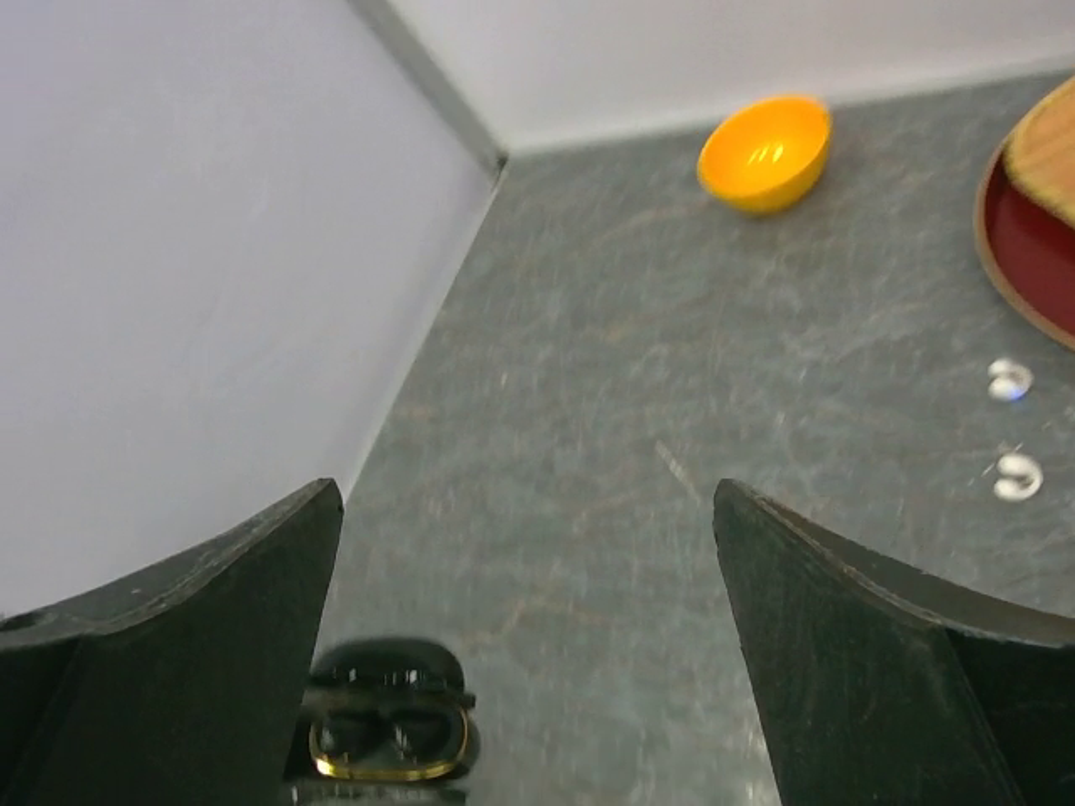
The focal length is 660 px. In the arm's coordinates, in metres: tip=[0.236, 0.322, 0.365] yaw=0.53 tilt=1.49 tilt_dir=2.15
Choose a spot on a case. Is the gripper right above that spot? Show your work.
Case: pixel (392, 732)
Where the gripper would land: (843, 715)
Gap right in the picture ≈ -0.088 m
Gap up in the picture ≈ -0.035 m
Picture right, in the arm's axes = (cos(yaw), sin(yaw)) = (cos(0.53), sin(0.53)) = (0.863, 0.506)
Picture up, in the arm's axes = (-sin(yaw), cos(yaw)) = (-0.506, 0.863)
Move = gap right × picture right + gap up × picture up = -0.088 × (0.863, 0.506) + (-0.035) × (-0.506, 0.863) = (-0.058, -0.075) m
Goal = tip + move = (0.236, 0.322) + (-0.058, -0.075) = (0.178, 0.247) m
Distance to move = √((-0.058)² + (-0.075)²) = 0.095 m
Lined up (within 0.02 m)? 0.095 ≥ 0.02, so no
